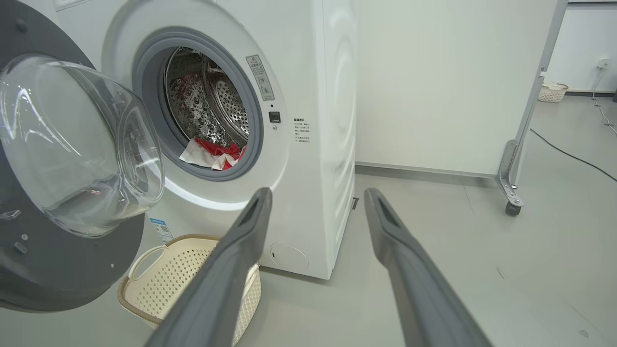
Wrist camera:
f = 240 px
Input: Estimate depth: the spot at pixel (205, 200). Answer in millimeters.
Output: Approximately 631 millimeters
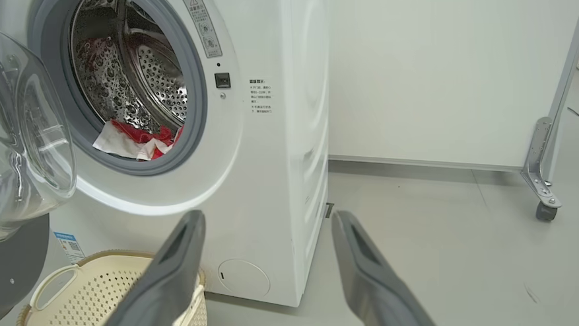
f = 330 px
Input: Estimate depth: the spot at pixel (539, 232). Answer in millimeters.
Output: Approximately 890 millimeters
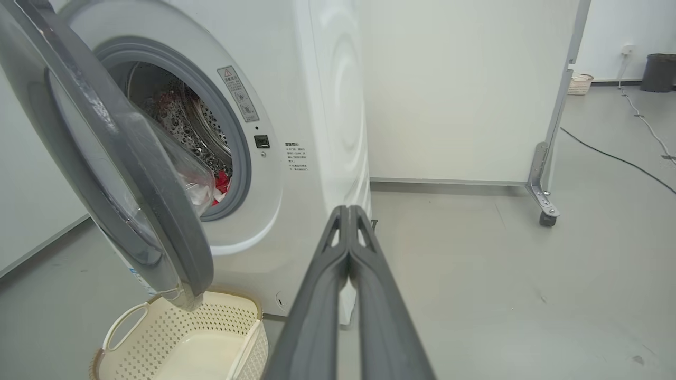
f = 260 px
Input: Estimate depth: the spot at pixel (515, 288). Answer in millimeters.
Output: Approximately 677 millimeters
